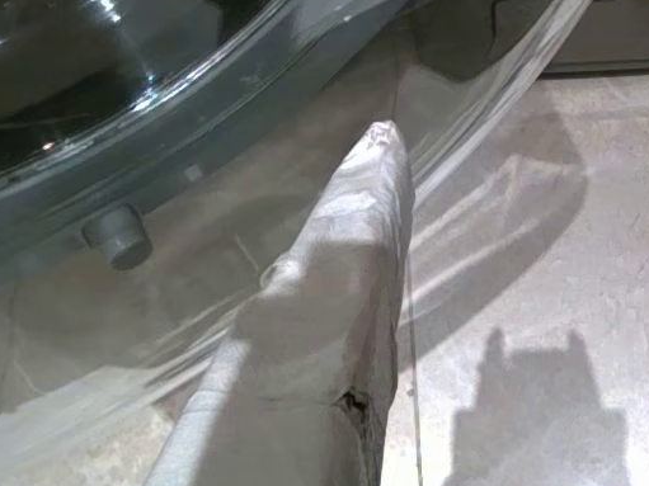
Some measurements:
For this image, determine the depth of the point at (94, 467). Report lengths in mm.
Estimated at 692 mm.

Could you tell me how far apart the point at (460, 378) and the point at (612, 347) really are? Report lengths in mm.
Estimated: 128 mm.

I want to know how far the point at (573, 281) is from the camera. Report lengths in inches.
I'd estimate 26.6 in.

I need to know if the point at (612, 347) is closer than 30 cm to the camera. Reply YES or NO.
NO

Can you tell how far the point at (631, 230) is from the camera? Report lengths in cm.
Somewhere near 68.0 cm.

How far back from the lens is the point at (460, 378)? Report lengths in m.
I'd estimate 0.669 m.

